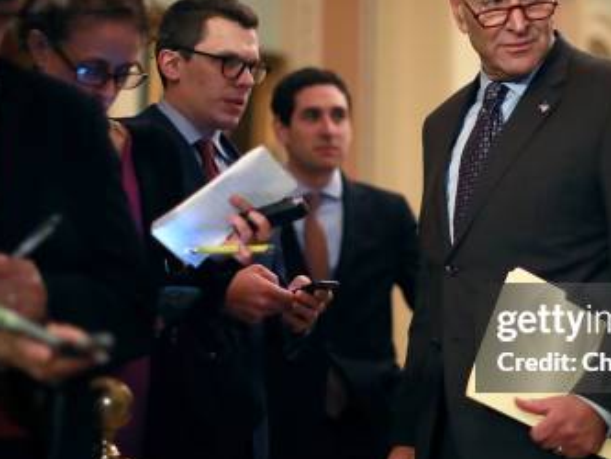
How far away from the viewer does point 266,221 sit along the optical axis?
113 inches

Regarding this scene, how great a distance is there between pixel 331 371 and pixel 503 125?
5.13 feet

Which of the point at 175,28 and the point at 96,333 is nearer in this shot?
the point at 96,333

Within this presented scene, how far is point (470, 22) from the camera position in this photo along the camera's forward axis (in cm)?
310

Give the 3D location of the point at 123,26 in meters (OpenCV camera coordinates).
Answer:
(-0.37, -0.41, 3.11)

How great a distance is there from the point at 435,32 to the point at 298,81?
2.69m

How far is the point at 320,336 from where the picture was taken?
446 cm

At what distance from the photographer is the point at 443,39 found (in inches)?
298

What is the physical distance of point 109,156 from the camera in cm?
221

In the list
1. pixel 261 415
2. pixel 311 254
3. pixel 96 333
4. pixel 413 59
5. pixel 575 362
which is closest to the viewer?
pixel 96 333

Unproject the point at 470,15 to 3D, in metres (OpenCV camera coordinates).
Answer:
(0.34, -0.44, 3.10)

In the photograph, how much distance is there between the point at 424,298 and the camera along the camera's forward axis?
126 inches

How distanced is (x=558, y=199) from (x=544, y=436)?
0.46m

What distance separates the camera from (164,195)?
3131mm

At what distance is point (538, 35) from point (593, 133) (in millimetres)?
265

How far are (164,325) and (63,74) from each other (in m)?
0.57

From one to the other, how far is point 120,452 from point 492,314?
0.78 meters

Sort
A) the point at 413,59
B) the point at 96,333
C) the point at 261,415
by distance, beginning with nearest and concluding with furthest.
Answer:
1. the point at 96,333
2. the point at 261,415
3. the point at 413,59

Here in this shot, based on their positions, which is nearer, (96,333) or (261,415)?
(96,333)

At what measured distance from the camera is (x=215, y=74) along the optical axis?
360 cm

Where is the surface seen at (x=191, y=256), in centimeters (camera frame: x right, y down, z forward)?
(-21, 5, 284)

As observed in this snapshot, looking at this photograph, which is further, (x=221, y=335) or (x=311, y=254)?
(x=311, y=254)

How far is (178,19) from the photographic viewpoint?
3.69m
